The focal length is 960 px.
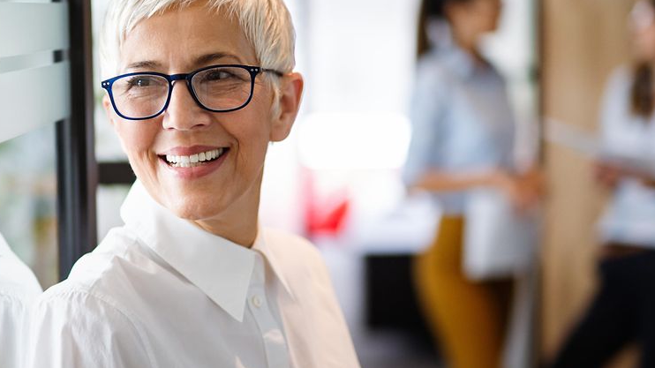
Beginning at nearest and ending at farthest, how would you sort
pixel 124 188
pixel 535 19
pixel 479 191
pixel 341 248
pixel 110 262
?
pixel 110 262 → pixel 124 188 → pixel 479 191 → pixel 535 19 → pixel 341 248

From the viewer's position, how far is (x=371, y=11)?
20.1ft

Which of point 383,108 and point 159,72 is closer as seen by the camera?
point 159,72

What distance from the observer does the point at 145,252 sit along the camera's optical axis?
1.03 meters

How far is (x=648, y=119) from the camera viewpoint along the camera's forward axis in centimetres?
300

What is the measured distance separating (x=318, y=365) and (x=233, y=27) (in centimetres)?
43

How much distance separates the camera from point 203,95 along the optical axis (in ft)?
3.32

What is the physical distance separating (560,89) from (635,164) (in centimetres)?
82

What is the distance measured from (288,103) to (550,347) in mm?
2831

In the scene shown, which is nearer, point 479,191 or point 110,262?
point 110,262

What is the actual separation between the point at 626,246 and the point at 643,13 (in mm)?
727

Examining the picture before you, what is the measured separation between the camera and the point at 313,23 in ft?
19.9

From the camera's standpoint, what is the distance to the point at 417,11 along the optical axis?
10.00ft

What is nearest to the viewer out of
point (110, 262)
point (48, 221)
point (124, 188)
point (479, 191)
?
point (110, 262)

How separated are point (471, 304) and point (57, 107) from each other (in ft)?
7.09

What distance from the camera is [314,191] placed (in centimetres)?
603

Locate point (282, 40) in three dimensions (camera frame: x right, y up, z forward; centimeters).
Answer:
(-5, 16, 108)

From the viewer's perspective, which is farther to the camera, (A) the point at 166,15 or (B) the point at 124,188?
(B) the point at 124,188

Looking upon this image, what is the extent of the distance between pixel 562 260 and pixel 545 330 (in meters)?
0.29

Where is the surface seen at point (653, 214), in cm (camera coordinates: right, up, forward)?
(97, -9, 287)

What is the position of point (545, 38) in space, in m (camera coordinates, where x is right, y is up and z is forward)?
(0.83, 0.56, 3.70)

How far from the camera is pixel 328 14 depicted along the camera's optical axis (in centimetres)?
611

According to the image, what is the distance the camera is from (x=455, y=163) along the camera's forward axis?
3.11 meters
